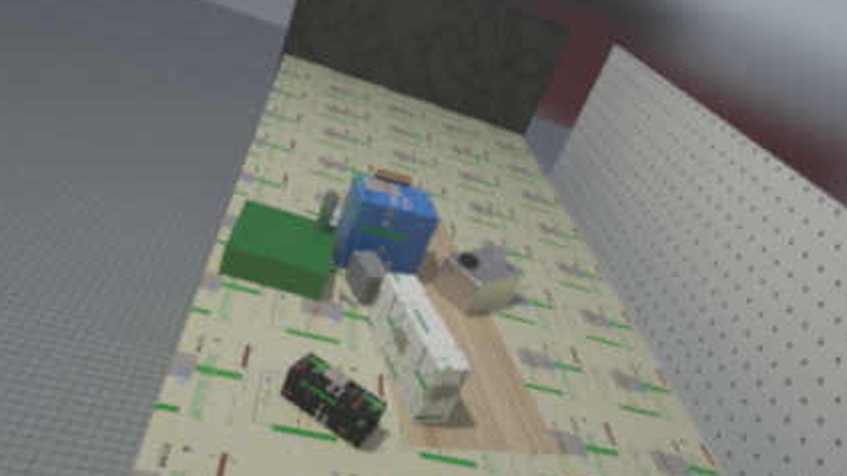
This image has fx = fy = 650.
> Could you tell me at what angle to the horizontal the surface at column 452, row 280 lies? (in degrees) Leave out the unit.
89
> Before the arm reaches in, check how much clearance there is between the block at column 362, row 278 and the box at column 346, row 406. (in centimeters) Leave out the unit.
19.5
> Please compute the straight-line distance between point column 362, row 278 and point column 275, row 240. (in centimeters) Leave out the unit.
13.5
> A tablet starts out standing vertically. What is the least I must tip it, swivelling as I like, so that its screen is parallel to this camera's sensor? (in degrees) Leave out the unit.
26
